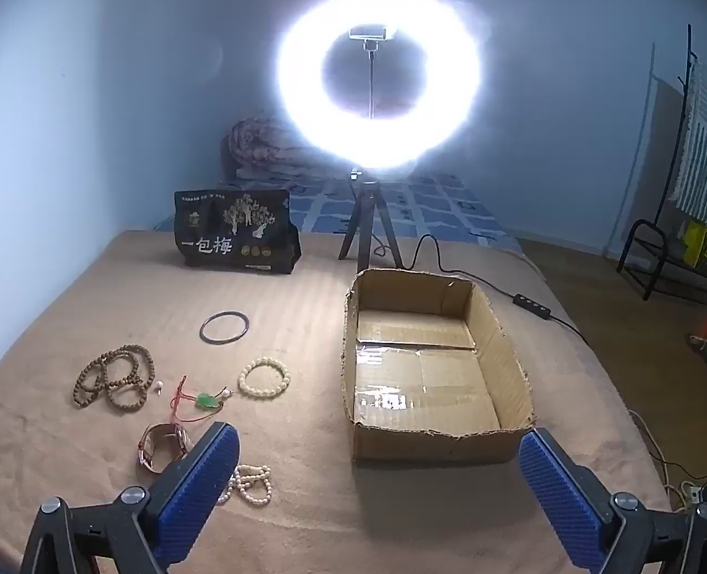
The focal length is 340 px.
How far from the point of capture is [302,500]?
24.4 cm

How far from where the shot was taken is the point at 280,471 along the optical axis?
26.7cm

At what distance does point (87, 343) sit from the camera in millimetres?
389

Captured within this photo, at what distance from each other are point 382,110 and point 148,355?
1.535ft

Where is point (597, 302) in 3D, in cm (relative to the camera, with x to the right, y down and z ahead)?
(111.3, 4.2, 126.3)

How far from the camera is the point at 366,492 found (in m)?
0.253

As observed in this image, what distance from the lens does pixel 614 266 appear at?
1682 mm

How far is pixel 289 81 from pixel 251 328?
374mm

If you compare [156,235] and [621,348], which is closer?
[156,235]

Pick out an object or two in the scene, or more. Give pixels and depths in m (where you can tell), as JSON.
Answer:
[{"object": "box", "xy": [428, 368], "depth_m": 0.386}, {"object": "pearl bracelet", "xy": [250, 483]}, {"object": "clothes rack", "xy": [704, 175]}, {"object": "cable", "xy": [538, 302]}]

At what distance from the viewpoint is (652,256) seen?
68.76 inches

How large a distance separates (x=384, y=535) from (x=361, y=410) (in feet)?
0.433

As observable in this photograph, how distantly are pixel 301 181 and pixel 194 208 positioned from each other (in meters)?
0.722

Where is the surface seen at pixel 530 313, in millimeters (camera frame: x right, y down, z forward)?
(297, 39, 514)

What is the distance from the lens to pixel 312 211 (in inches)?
36.32

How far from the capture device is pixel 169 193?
3.000ft

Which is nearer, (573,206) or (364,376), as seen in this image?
(364,376)

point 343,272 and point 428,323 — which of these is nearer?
point 428,323
